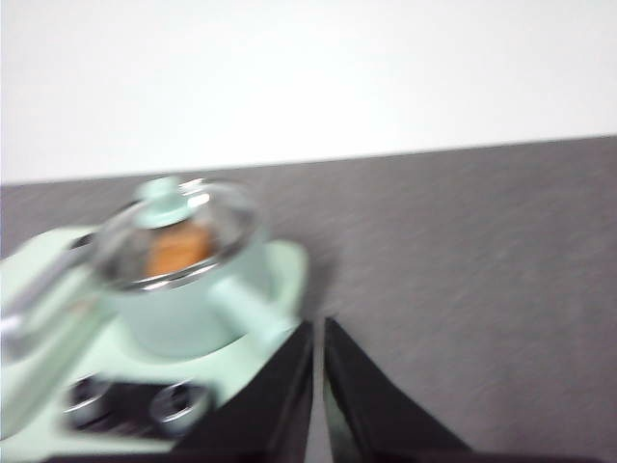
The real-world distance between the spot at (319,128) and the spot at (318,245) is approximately 27.0 cm.
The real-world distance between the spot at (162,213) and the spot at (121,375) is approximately 14.5 cm.
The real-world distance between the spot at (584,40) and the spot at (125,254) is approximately 66.4 cm.
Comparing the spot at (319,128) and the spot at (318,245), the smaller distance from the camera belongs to the spot at (318,245).
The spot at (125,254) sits 39.5 cm from the camera.
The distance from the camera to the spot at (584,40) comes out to 61.8 cm.
